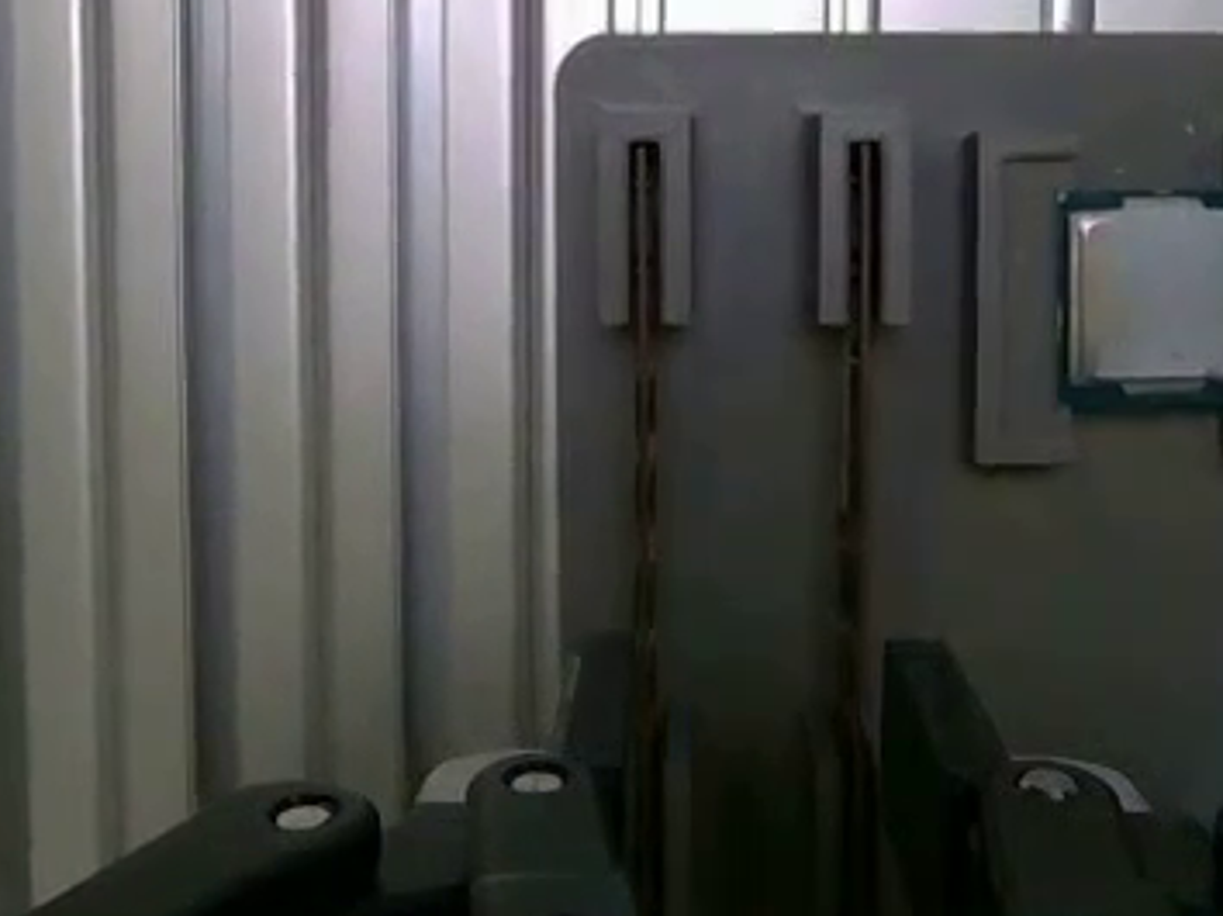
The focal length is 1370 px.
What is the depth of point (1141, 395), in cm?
23.5
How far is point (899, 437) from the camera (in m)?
0.244
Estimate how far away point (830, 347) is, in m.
0.244
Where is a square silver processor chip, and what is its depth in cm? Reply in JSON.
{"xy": [1165, 267], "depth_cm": 23.1}
